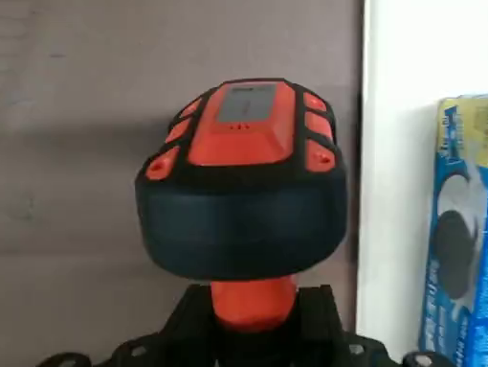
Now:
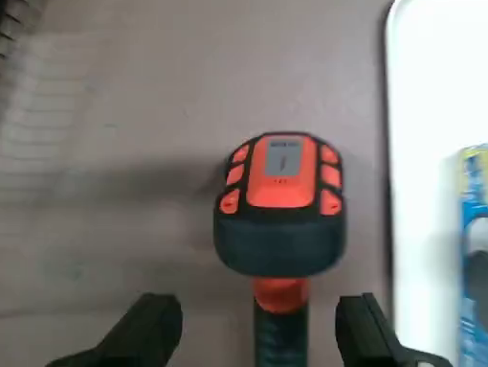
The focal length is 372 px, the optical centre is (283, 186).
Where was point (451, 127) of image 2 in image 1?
[432, 75]
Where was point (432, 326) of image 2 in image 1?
[396, 286]
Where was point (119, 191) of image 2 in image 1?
[71, 130]
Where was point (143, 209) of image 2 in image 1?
[97, 151]
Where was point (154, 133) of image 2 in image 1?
[107, 68]
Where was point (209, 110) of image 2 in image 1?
[166, 44]
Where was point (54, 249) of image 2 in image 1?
[5, 190]
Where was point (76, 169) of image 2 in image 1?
[24, 104]
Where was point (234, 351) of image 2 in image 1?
hidden
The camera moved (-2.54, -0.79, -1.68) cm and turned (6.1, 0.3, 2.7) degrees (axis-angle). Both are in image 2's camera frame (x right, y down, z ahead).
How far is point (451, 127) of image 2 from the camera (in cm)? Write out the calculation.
Same point in image 1: (432, 75)
Lens distortion: small
Without the rotation = (432, 75) rotated by (-6.1, -0.3, -2.7) degrees = (422, 111)
Shift in x = 422 - 451 = -29 px
Pixels from centre = 422 - 283 = 139 px
Depth = (focal length * move right - pixels from centre * move ahead) / shift = (372 * (-2.54) - 139 * (-1.68)) / (-29) = (-944.88 - (-233.52)) / (-29) = -711.36 / (-29) = 24.5 cm
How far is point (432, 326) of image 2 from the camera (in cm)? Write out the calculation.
Same point in image 1: (396, 286)
Lens distortion: small
Without the rotation = (396, 286) rotated by (-6.1, -0.3, -2.7) degrees = (403, 324)
Shift in x = 403 - 432 = -29 px
Pixels from centre = 403 - 283 = 120 px
Depth = (focal length * move right - pixels from centre * move ahead) / shift = (372 * (-2.54) - 120 * (-1.68)) / (-29) = (-944.88 - (-201.6)) / (-29) = -743.28 / (-29) = 25.6 cm
